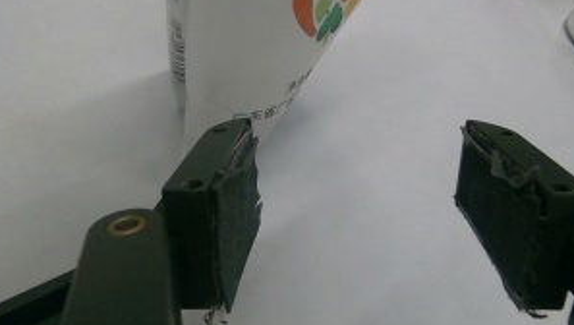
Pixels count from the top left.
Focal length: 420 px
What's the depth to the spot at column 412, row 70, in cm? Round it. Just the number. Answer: 22
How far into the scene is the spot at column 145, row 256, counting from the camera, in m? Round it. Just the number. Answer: 0.07
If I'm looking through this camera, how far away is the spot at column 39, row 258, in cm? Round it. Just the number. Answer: 12
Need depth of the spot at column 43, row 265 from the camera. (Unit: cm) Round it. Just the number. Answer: 12
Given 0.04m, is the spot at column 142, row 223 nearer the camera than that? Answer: No.
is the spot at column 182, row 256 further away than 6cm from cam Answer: Yes.
